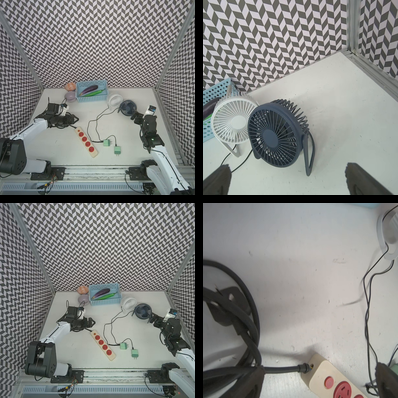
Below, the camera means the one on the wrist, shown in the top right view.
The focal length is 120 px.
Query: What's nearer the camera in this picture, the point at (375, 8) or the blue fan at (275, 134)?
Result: Closer: the blue fan at (275, 134)
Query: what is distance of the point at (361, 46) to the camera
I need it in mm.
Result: Estimated at 550 mm.
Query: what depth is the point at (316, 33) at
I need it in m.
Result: The camera is 0.489 m from the point at (316, 33).
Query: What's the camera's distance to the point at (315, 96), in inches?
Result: Somewhere near 16.3 in.
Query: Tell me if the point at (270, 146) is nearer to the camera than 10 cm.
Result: No.
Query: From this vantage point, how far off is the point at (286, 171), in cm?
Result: The camera is 27.5 cm from the point at (286, 171).
